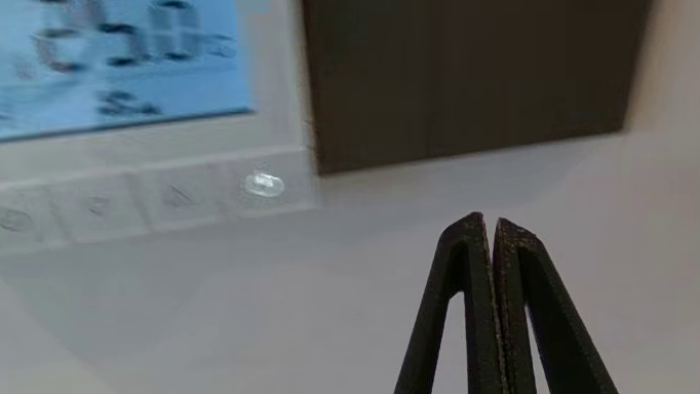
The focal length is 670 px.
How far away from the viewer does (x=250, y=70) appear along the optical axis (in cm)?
13.0

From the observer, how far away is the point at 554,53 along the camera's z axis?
148mm

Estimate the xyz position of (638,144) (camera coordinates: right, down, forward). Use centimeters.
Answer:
(7.9, -1.5, 17.6)

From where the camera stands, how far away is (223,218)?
0.478 feet

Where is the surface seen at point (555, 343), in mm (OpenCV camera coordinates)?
(32, 23, 98)

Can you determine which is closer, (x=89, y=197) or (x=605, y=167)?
(x=89, y=197)

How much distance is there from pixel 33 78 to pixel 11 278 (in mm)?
63

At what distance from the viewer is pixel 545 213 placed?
184mm

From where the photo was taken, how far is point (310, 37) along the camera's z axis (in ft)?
0.442

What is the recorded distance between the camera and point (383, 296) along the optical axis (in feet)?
0.619

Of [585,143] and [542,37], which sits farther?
[585,143]

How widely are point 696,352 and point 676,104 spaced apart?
4.56 inches

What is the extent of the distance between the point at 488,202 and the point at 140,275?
9.1 cm

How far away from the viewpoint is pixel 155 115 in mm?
131

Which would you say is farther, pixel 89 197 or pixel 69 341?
pixel 69 341

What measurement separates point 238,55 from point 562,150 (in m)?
0.089

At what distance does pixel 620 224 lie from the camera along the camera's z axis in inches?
7.54
